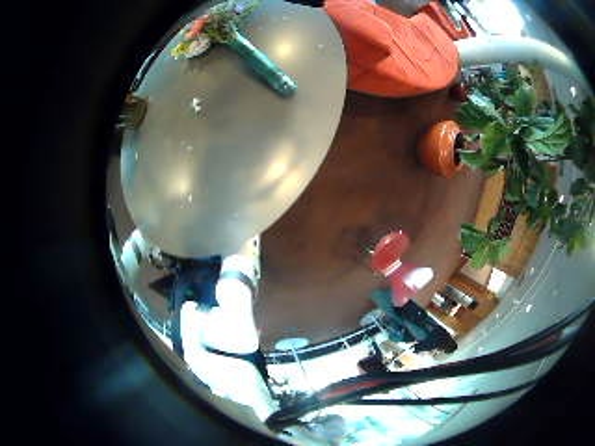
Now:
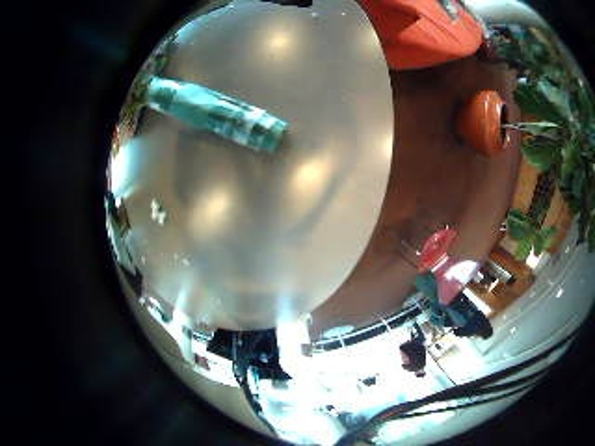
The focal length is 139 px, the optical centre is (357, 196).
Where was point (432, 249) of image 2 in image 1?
[385, 251]
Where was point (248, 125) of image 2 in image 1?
[282, 80]
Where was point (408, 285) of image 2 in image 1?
[365, 299]
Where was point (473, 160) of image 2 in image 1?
[431, 183]
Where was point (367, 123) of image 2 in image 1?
[329, 99]
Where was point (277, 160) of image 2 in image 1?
[285, 101]
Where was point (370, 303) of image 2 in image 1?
[327, 316]
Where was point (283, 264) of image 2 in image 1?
[262, 161]
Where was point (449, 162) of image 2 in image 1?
[407, 180]
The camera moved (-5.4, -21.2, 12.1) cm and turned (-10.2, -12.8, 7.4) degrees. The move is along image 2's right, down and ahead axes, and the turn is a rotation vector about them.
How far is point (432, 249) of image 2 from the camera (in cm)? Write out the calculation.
Match in image 1: (385, 251)
Lens distortion: too large to triangulate
Estimated depth ≈ 105.2 cm
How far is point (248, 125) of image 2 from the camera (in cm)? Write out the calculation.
Match in image 1: (282, 80)
Lens distortion: too large to triangulate
Estimated depth ≈ 9.4 cm
